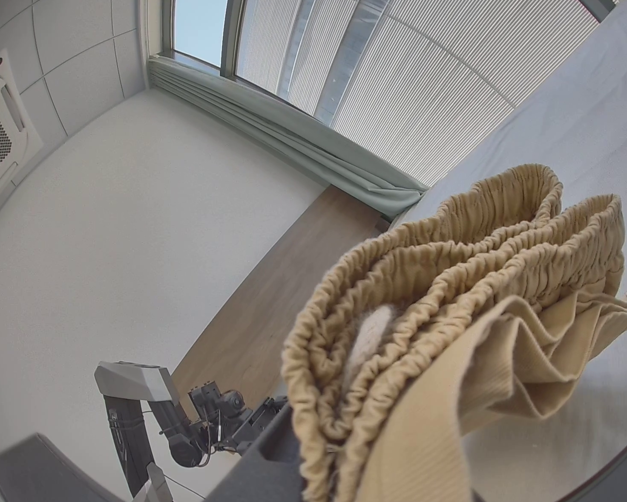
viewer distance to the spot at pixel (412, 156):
1099 millimeters.
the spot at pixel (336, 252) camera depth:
1195 millimeters.
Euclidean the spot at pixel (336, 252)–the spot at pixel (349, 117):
782 millimeters.
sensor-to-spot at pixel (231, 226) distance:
1175 millimeters.
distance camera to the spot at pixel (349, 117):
1157 millimeters.
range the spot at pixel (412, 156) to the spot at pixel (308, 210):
674 millimeters.
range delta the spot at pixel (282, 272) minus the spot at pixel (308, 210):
-208 millimeters.
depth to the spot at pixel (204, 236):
1115 millimeters.
